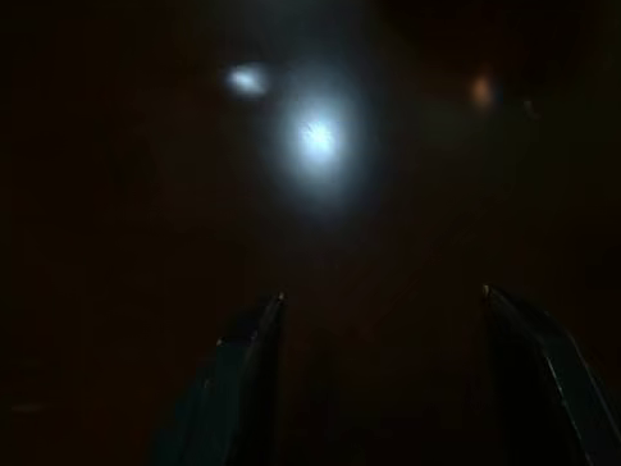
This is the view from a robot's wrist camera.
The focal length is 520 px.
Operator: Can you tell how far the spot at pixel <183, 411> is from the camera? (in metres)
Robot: 0.074 metres
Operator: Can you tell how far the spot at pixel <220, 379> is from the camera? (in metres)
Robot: 0.078 metres
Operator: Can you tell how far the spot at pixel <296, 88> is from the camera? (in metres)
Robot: 0.215 metres
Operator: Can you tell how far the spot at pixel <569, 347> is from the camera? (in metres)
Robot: 0.079 metres
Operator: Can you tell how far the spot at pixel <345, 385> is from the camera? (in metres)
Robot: 0.122 metres
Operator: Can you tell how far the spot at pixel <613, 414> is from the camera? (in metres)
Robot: 0.069 metres
